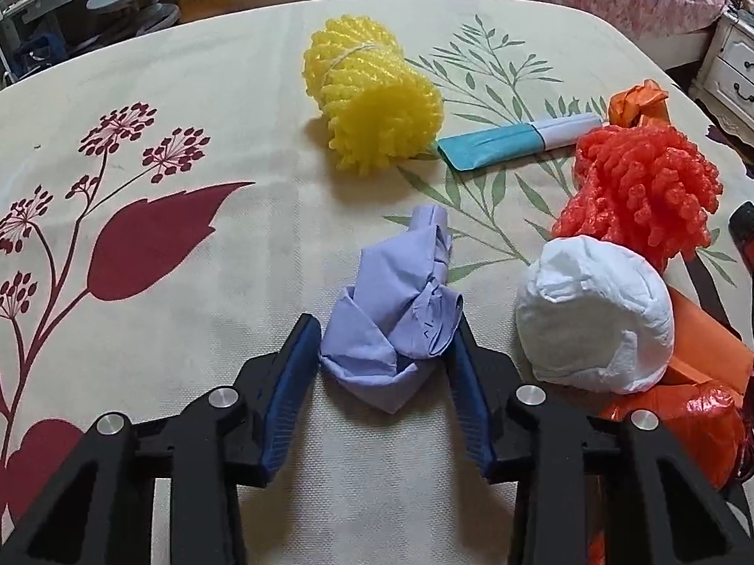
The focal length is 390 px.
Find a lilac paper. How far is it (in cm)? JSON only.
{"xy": [393, 322], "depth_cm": 10.8}
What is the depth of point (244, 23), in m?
0.289
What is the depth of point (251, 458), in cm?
6.3
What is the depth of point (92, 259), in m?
0.141
